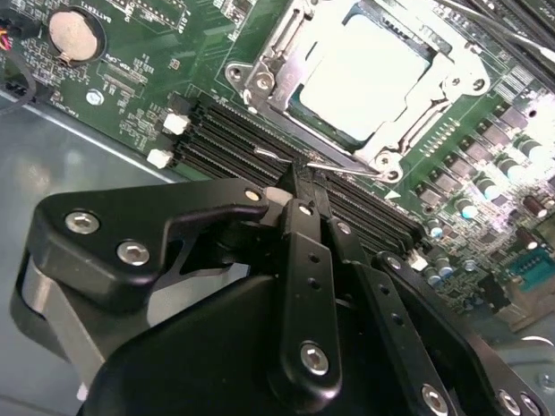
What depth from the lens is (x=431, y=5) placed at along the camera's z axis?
0.140 meters

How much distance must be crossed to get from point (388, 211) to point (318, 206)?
0.262 ft

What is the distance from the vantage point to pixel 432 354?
96 millimetres

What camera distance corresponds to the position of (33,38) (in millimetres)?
155

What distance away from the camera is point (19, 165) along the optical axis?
17.7cm

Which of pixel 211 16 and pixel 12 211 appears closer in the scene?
pixel 211 16

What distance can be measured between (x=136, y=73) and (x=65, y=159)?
5.4cm

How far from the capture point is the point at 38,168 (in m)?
0.177

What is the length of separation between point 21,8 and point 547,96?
0.767ft

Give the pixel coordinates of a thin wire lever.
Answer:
[337, 168]

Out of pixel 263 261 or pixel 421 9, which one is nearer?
pixel 263 261

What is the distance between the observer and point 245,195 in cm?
10.9

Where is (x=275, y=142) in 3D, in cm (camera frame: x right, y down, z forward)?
(-0.1, -3.3, 17.7)

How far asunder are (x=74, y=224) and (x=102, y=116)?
125 millimetres

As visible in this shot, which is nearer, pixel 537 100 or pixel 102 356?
pixel 102 356

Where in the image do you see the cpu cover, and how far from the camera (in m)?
[279,72], 0.153 m

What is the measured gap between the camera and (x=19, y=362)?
252 millimetres

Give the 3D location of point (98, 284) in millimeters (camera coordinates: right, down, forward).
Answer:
(-33, 14, 65)

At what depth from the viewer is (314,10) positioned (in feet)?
0.458
